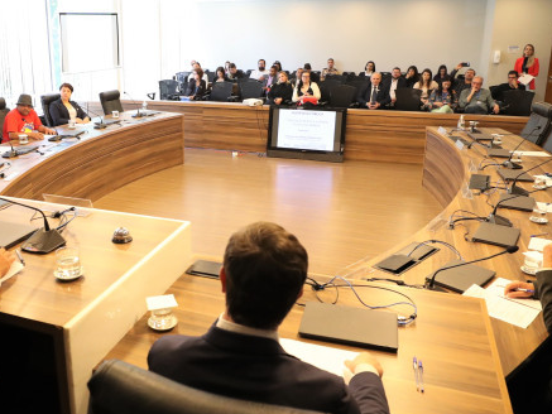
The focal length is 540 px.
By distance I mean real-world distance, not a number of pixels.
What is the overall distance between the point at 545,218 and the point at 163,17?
12.4m

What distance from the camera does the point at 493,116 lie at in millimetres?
7775

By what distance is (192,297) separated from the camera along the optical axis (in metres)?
2.06

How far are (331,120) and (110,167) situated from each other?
142 inches

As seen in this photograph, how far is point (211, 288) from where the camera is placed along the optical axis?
7.01 ft

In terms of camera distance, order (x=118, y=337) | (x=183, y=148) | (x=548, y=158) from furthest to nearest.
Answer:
(x=183, y=148) → (x=548, y=158) → (x=118, y=337)

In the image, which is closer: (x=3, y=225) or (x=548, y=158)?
(x=3, y=225)

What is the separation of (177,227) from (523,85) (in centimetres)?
1036

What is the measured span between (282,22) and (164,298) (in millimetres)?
13191

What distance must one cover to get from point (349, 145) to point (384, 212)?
2.68 m

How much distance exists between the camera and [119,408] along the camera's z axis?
984 mm

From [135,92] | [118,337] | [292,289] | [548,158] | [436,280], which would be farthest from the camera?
[135,92]

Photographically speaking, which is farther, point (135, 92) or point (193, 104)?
point (135, 92)

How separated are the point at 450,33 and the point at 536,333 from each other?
12505mm

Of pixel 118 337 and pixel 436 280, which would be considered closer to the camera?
pixel 118 337

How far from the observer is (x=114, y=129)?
6419 mm

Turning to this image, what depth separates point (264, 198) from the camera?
6342 millimetres

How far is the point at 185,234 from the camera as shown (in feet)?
7.39

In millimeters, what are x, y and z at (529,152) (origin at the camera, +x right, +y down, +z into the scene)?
(2446, -553, 5642)

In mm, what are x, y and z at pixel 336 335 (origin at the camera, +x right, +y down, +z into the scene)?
(185, 413, 1809)

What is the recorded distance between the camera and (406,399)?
1575 millimetres

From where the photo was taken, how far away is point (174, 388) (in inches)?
37.7

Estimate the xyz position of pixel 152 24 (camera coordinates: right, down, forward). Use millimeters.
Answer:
(-3214, -4713, 13337)
